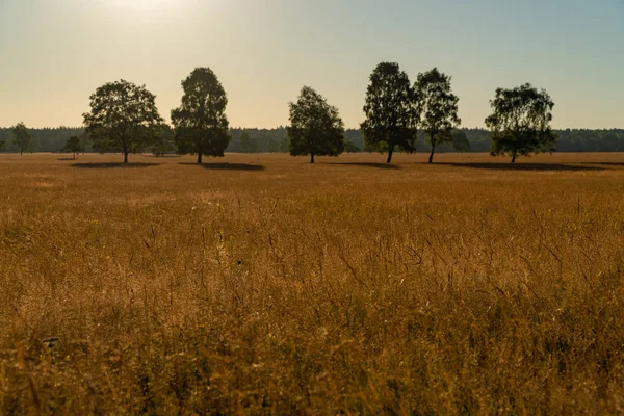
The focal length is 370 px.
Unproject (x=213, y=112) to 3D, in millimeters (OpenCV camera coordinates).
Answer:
(-14620, -14156, 55781)

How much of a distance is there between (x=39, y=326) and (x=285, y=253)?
3284 mm

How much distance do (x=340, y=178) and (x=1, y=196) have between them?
1954cm

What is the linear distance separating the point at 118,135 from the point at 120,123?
2.14 metres

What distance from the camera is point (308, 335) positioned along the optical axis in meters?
3.18

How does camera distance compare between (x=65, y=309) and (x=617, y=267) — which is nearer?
(x=65, y=309)

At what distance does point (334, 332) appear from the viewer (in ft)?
10.7

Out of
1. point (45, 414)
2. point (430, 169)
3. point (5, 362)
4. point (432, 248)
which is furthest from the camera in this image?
point (430, 169)

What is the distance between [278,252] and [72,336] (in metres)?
3.06

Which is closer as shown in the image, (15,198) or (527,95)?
(15,198)

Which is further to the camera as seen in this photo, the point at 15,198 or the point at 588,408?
the point at 15,198

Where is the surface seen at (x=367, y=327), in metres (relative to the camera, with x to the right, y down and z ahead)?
(0.51, 1.09, 3.45)

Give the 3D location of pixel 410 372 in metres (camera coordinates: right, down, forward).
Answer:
(0.69, 1.16, 2.63)

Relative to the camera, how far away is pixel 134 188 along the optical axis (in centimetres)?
1956

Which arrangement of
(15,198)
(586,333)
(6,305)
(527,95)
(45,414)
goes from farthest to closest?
(527,95)
(15,198)
(6,305)
(586,333)
(45,414)

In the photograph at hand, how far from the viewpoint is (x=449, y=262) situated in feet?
16.7

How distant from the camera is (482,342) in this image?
10.6ft

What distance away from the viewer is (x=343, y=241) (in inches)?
271

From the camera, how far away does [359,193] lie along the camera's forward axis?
1583 centimetres

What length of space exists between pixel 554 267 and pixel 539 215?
5.12 meters

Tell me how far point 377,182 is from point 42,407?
2155 centimetres

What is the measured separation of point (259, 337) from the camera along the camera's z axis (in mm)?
3145

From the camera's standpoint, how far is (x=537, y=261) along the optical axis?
16.4 ft
